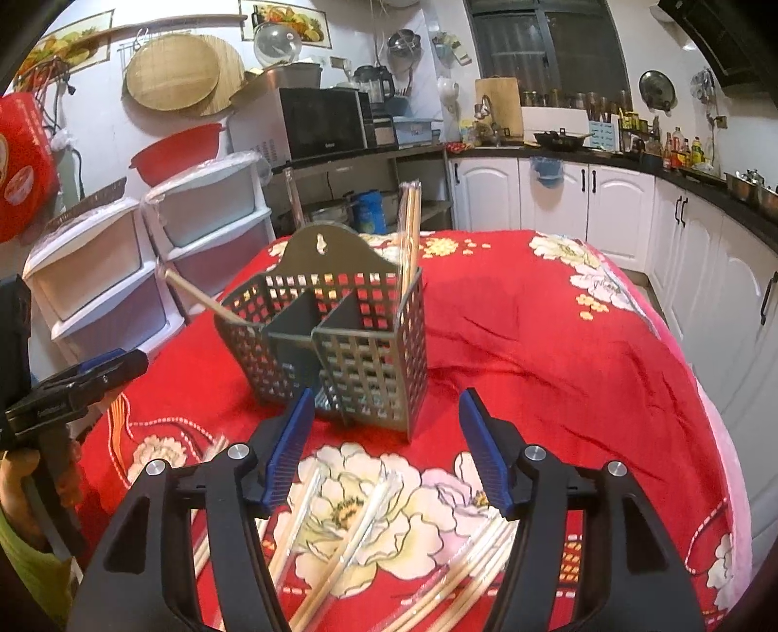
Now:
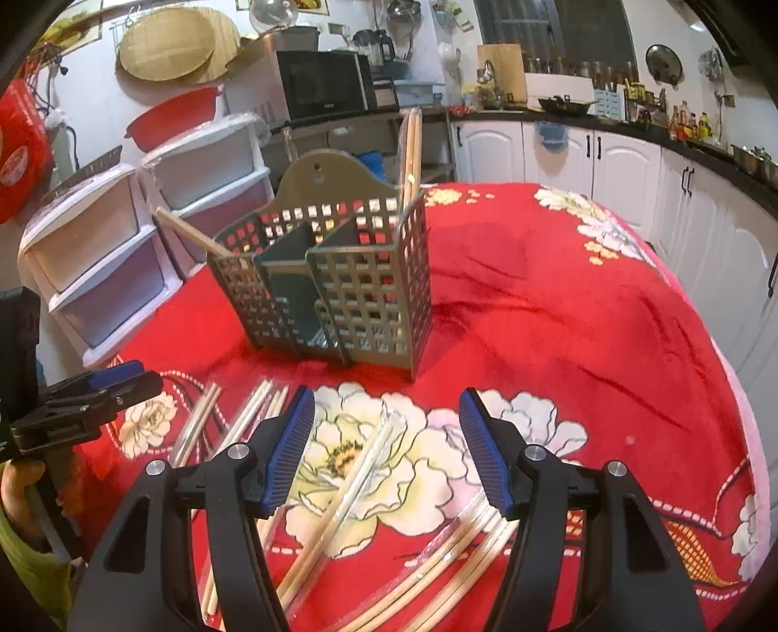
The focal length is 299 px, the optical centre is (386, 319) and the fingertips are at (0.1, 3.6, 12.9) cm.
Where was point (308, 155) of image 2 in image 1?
[312, 224]
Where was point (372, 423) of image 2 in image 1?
[372, 482]
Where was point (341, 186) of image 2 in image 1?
[343, 260]
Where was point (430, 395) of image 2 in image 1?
[424, 457]
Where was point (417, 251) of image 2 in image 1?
[415, 328]
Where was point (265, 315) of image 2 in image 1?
[271, 376]
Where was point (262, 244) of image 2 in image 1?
[267, 307]
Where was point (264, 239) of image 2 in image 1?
[269, 302]
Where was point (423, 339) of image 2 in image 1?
[418, 403]
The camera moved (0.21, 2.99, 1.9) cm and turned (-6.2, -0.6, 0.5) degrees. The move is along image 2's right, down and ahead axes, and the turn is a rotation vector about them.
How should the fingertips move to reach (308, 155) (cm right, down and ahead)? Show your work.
Same point in image 1: (312, 224)
Lens distortion: too large to triangulate
Depth by eye ~ 21.5 cm
Right of the camera ~ -6.4 cm
Down from the camera ~ -13.6 cm
From the fingertips = (right, down, depth) - fingertips = (-6.4, -13.6, 21.5) - (0.1, 3.6, 12.9) = (-6.5, -17.2, 8.6) cm
Between the fingers? no
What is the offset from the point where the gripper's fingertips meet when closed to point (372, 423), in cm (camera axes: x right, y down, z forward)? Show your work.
Same point in image 1: (372, 482)
Lens distortion: too large to triangulate
Depth by eye ~ 20.0 cm
Right of the camera ~ -1.0 cm
Down from the camera ~ 7.3 cm
From the fingertips = (right, down, depth) - fingertips = (-1.0, 7.3, 20.0) - (0.1, 3.6, 12.9) = (-1.1, 3.7, 7.1) cm
Between the fingers? no
